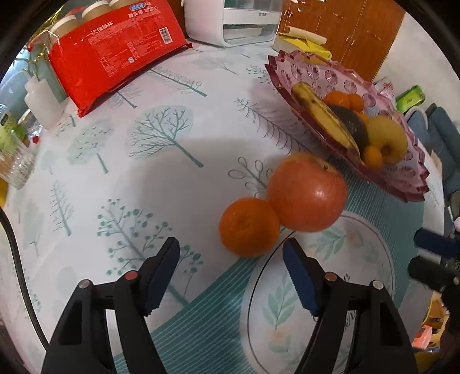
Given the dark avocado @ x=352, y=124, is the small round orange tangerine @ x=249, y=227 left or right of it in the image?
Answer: Left.
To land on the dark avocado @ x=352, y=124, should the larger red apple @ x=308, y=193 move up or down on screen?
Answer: Up.
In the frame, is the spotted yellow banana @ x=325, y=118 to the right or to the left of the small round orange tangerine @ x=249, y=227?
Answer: Right.
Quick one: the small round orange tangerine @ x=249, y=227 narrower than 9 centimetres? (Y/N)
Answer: Y.
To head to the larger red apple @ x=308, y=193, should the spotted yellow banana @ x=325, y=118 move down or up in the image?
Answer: Down.
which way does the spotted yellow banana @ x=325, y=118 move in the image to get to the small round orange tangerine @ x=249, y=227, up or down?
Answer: Down.
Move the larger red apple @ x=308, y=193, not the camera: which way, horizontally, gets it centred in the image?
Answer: Left.
